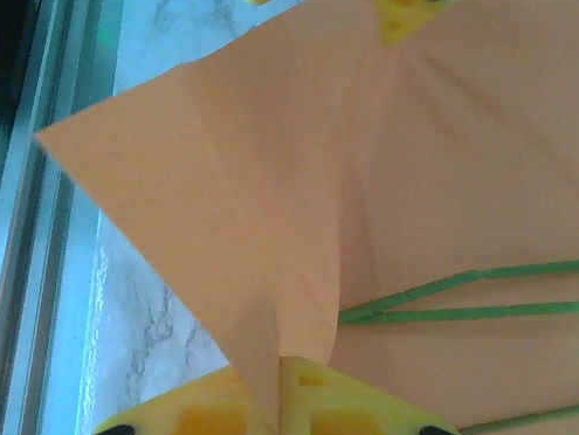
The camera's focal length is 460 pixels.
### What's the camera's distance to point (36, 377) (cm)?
19.9

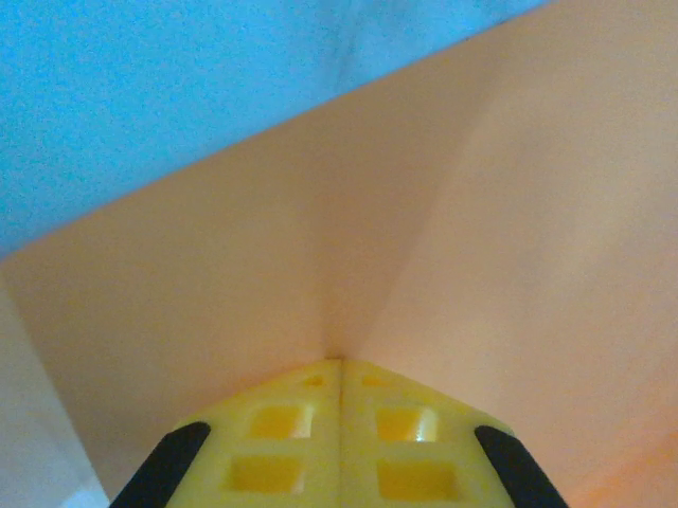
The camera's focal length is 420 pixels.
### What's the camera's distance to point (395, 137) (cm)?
6.9

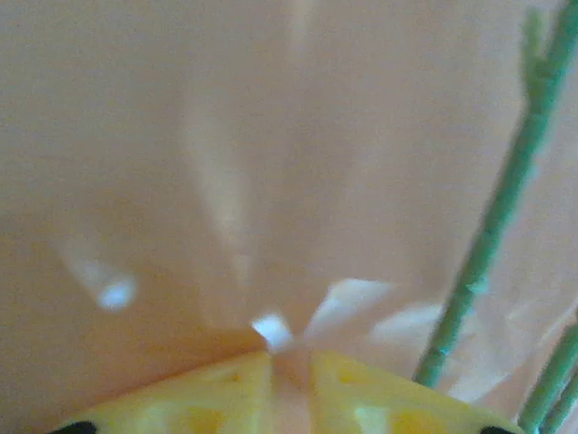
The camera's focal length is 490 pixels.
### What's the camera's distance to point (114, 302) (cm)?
7.1

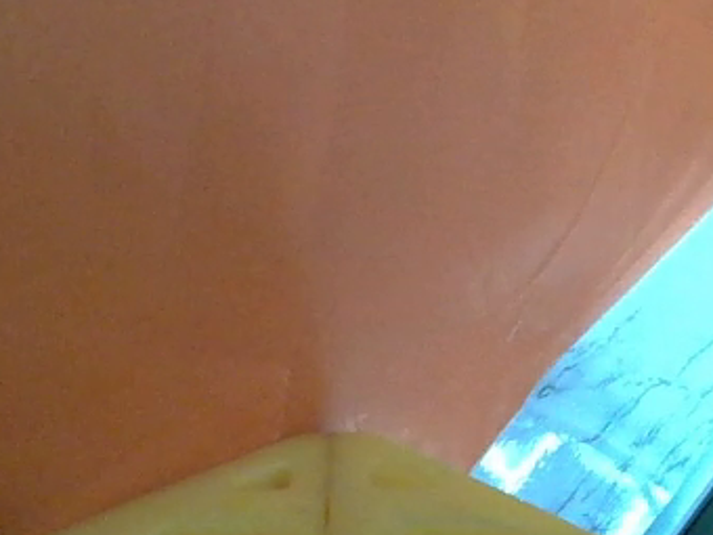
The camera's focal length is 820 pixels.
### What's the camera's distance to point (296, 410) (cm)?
9.4

